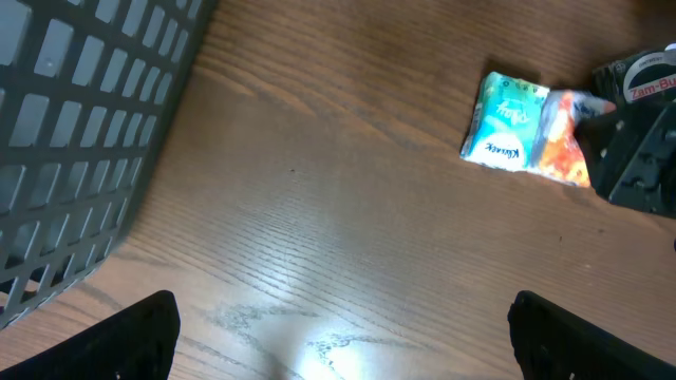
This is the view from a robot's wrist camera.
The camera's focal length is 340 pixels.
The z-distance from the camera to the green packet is 28.3 cm.
